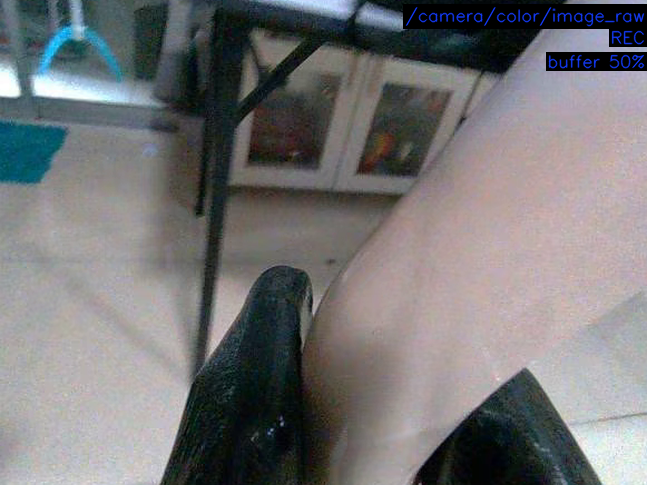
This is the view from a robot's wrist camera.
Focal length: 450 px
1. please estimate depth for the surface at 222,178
approximately 59.7 cm
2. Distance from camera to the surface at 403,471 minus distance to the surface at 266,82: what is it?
approximately -55.2 cm
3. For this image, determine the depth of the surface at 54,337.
approximately 80.6 cm
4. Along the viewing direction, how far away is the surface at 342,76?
approximately 109.9 cm
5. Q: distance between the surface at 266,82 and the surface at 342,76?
approximately 53.5 cm
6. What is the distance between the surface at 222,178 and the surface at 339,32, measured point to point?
approximately 24.5 cm
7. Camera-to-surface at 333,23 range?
approximately 44.0 cm
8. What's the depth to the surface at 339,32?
approximately 44.8 cm
